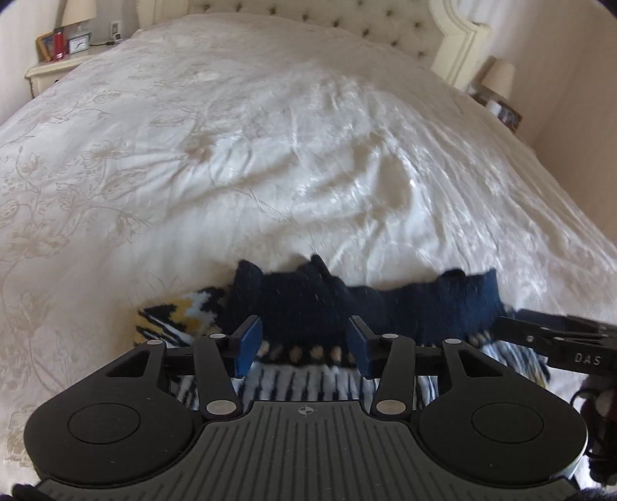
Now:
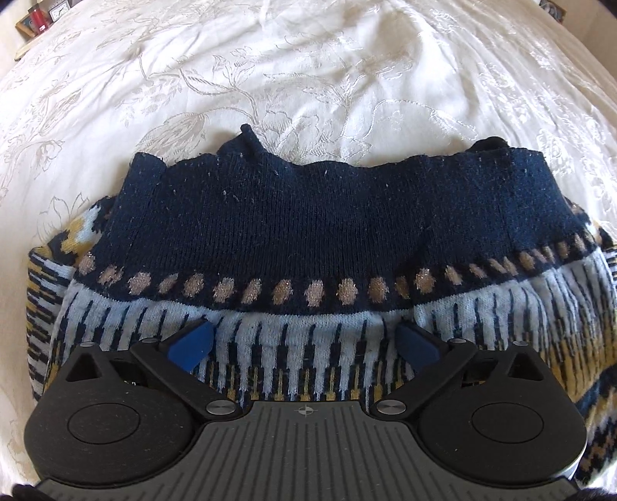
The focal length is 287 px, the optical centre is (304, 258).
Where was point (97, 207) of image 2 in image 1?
[207, 293]
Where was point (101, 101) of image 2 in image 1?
[173, 191]
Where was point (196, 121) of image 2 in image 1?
[271, 241]
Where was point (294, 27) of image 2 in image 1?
[320, 163]
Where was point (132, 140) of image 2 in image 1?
[220, 244]
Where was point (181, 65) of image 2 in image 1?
[247, 184]
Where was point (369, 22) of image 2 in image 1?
[373, 166]
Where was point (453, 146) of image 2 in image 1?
[429, 274]
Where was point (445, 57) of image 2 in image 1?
[425, 201]
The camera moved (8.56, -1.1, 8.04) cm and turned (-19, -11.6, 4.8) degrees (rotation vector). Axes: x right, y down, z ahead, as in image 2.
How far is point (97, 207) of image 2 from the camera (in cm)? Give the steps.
Match in image 1: (207, 293)
Lens distortion: too large to triangulate
Estimated depth ≈ 12.8 cm
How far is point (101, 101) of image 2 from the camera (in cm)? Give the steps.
Match in image 1: (173, 191)
Lens distortion: too large to triangulate
Estimated depth ≈ 16.8 cm
